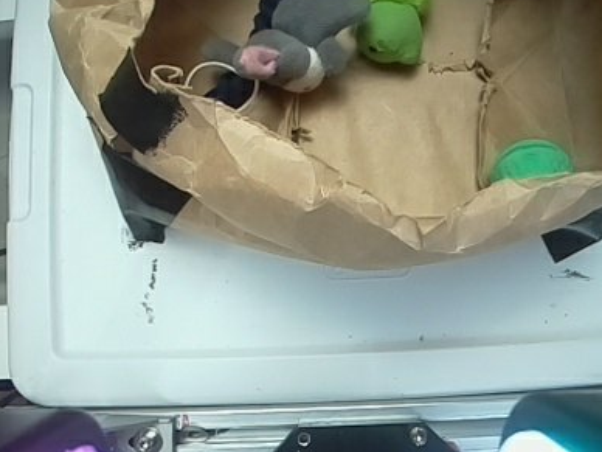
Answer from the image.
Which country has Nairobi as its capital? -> Nairobi is the capital of Kenya.
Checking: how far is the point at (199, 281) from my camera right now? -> ~288 mm
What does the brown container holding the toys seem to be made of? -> Brown paper
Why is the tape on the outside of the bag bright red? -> It isn't red; it's black.
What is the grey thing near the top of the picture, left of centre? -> It looks like a grey plush toy with a pink patch.
